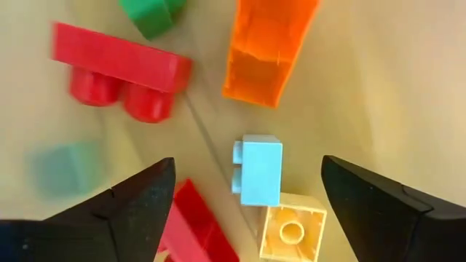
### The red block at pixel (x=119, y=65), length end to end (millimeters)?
62 millimeters

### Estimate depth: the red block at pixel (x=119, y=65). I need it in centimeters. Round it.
11 centimeters

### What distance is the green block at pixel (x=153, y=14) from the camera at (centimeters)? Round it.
12 centimeters

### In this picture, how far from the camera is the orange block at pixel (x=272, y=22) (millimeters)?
103 millimeters

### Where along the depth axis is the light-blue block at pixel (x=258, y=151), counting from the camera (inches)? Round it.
4 inches

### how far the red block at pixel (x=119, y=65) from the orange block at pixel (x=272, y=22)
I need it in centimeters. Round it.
7 centimeters

